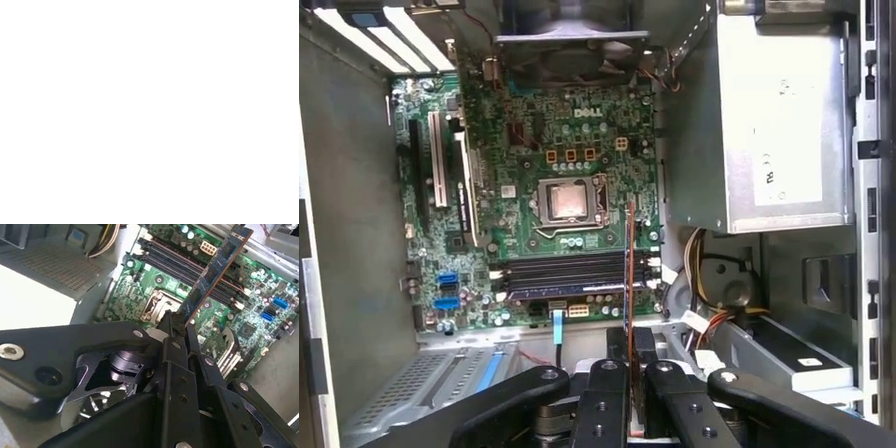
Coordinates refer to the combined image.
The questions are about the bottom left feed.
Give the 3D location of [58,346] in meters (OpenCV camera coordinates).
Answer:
(-0.028, 0.003, 0.081)

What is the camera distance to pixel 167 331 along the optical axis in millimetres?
144

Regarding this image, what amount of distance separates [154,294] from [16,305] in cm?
17.8

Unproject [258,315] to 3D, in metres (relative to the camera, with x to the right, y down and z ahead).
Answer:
(0.156, -0.029, 0.353)

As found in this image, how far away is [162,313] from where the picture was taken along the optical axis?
362 millimetres

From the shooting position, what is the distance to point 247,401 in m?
0.104

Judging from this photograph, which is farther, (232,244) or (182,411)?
(232,244)

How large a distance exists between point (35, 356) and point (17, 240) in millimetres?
168

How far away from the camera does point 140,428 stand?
7.2 centimetres

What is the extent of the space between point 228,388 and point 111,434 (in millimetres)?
66

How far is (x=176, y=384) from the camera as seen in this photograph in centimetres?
8.6

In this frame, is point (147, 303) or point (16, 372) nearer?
point (16, 372)

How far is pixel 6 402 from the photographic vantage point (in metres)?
0.066

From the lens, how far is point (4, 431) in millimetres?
63

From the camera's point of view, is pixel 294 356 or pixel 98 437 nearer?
pixel 98 437

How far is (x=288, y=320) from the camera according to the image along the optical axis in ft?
1.129

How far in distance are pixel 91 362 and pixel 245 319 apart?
306 mm
